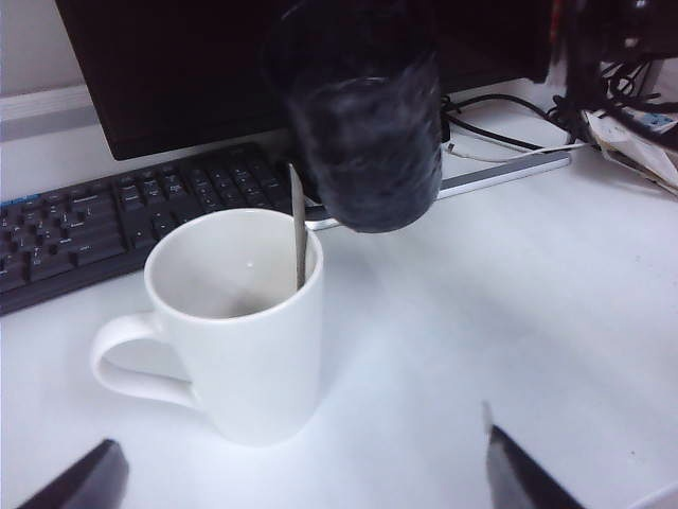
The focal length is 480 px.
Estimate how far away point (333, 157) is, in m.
0.22
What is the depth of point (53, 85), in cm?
42.6
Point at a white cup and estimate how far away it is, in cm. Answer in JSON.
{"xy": [236, 320], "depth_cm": 20.6}
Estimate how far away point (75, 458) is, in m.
0.29
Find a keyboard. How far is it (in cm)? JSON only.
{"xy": [74, 238], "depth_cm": 40.0}
